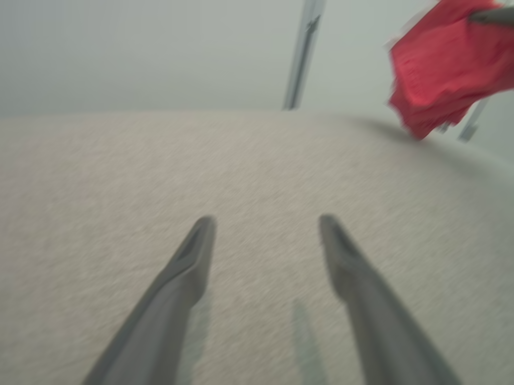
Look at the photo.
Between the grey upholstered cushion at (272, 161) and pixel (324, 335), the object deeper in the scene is the grey upholstered cushion at (272, 161).
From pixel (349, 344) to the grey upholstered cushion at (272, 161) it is sixteen centimetres.
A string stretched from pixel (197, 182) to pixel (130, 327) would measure fourteen centimetres.
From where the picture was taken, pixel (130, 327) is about six centimetres away.
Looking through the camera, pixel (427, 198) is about twenty-three centimetres away.
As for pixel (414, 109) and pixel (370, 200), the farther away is pixel (414, 109).
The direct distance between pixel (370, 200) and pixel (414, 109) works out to twenty centimetres.
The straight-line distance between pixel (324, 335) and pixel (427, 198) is eighteen centimetres.
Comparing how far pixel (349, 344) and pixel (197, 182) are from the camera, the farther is pixel (197, 182).
